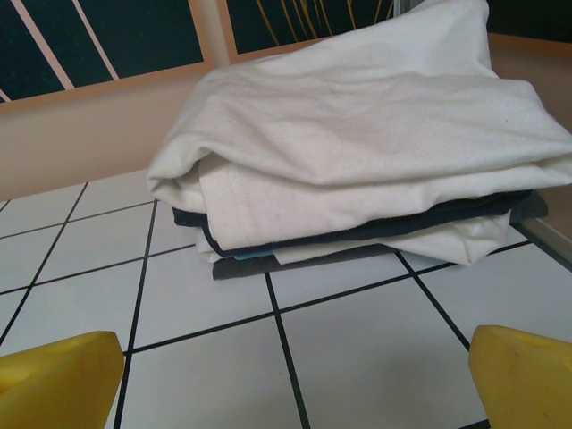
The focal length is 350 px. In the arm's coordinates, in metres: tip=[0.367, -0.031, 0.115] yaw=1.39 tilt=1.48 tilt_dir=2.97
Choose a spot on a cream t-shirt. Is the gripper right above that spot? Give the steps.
Cream t-shirt: at (357, 134)
Spot straight below the gripper: below the picture
Error right in the picture ~ 0.038 m
Error up in the picture ~ 0.120 m
Picture right, in the arm's axes = (cos(yaw), sin(yaw)) = (cos(1.39), sin(1.39)) = (0.180, 0.984)
Picture up, in the arm's axes = (-sin(yaw), cos(yaw)) = (-0.984, 0.180)
Move = error right * picture right + error up * picture up = 0.038 * (0.180, 0.984) + 0.120 * (-0.984, 0.180) = (-0.111, 0.059) m
Goal = tip + move = (0.367, -0.031) + (-0.111, 0.059) = (0.256, 0.028) m
Distance to move = sqrt((-0.111)**2 + 0.059**2) = 0.126 m
Lined up (within 0.02 m)? 0.126 >= 0.02, so no
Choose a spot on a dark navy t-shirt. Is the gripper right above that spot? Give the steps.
Dark navy t-shirt: at (420, 221)
Spot straight below the gripper: below the picture
Error right in the picture ~ 0.066 m
Error up in the picture ~ 0.100 m
Picture right, in the arm's axes = (cos(yaw), sin(yaw)) = (cos(1.39), sin(1.39)) = (0.180, 0.984)
Picture up, in the arm's axes = (-sin(yaw), cos(yaw)) = (-0.984, 0.180)
Move = error right * picture right + error up * picture up = 0.066 * (0.180, 0.984) + 0.100 * (-0.984, 0.180) = (-0.087, 0.083) m
Goal = tip + move = (0.367, -0.031) + (-0.087, 0.083) = (0.280, 0.052) m
Distance to move = sqrt((-0.087)**2 + 0.083**2) = 0.120 m
Lined up (within 0.02 m)? 0.120 >= 0.02, so no
